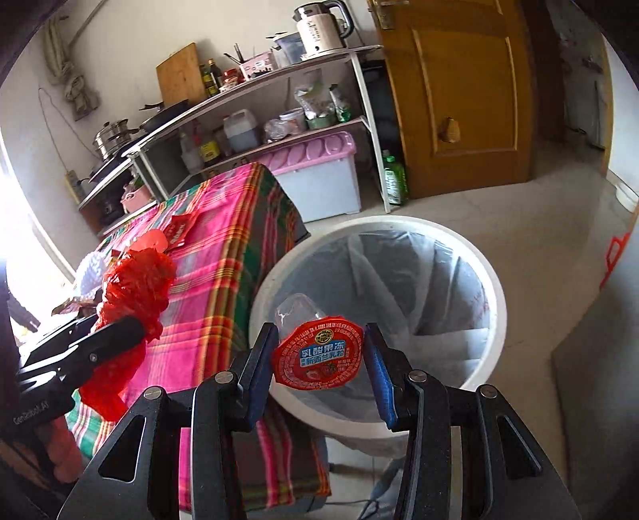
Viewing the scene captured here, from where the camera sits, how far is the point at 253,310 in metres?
0.239

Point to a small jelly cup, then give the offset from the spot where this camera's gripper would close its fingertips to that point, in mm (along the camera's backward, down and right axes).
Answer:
(319,354), offset (21, 3, 0)

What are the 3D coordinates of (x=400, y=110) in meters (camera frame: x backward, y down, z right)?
(-0.800, -0.639, 0.334)

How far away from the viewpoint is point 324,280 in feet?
1.050

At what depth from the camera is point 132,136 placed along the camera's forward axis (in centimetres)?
96.8

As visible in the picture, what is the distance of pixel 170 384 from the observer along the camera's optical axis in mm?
153

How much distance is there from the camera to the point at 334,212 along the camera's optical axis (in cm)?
112.6

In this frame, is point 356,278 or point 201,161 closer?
point 356,278

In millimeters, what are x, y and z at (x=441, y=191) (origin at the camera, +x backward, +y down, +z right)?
(-1040, -378, 600)

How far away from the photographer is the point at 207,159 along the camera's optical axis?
114.9 cm

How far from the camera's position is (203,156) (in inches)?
44.54

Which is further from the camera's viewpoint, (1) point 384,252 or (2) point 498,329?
(1) point 384,252

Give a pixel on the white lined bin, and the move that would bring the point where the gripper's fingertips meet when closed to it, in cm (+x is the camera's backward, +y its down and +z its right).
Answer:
(493, 280), offset (-5.4, -2.6, 15.9)

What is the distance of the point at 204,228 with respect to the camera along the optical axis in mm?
323

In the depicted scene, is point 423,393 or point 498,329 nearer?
point 423,393

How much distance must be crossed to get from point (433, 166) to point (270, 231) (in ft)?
3.025

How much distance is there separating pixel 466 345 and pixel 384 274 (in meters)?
0.158

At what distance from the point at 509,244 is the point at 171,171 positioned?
160.5cm

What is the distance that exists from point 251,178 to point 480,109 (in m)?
1.045
